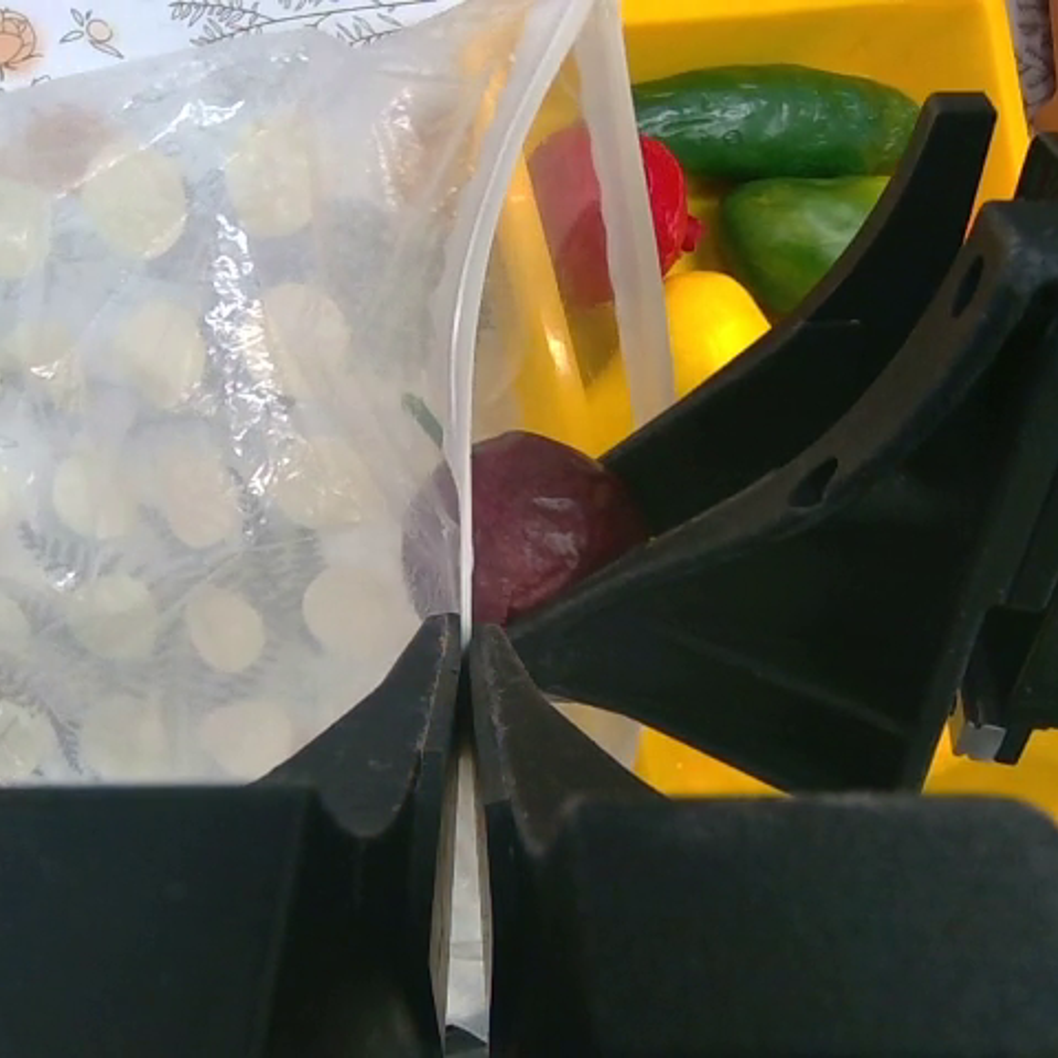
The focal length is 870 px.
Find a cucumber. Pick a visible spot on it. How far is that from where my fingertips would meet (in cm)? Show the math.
Where the fingertips would meet: at (464, 641), depth ≈ 14.9 cm
Cucumber: at (737, 122), depth ≈ 33.4 cm
Forward = object depth − fingertip depth = 33.4 − 14.9 = 18.5 cm
Right of the fingertips ≈ 10.5 cm
Down from the fingertips ≈ -18.0 cm
Straight-line distance = √(forward² + right² + down²) = √(18.5² + 10.5² + (-18.0)²) = 27.9 cm
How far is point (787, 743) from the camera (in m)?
0.15
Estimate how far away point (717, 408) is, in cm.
19.2
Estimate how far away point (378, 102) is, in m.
0.32
